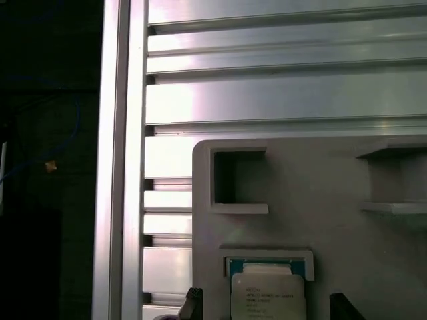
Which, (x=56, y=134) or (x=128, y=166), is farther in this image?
(x=56, y=134)

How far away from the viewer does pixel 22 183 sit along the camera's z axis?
1094 millimetres

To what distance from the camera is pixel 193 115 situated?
18.6 cm

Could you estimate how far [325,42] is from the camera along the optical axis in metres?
0.18

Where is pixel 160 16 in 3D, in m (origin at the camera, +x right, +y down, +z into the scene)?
(-0.040, -0.110, 0.194)

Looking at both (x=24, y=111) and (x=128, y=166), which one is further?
(x=24, y=111)

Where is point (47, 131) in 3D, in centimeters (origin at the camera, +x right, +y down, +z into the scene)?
(-70.6, -14.0, 111.3)

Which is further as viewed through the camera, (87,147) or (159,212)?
(87,147)

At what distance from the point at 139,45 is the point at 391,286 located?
0.24 m

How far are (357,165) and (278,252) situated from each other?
0.258 feet

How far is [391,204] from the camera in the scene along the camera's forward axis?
0.520 feet

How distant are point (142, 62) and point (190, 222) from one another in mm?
119

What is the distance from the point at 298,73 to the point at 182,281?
16.5 cm

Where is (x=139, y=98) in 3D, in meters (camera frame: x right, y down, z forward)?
(-0.053, -0.047, 0.187)

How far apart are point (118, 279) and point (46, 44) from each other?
4.302 feet

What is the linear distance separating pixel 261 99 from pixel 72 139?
3.650 ft

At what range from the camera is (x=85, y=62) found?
44.59 inches

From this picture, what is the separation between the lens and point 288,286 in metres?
0.16

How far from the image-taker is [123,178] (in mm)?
187

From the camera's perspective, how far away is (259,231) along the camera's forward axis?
17.6 centimetres

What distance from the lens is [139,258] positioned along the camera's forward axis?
18.2cm
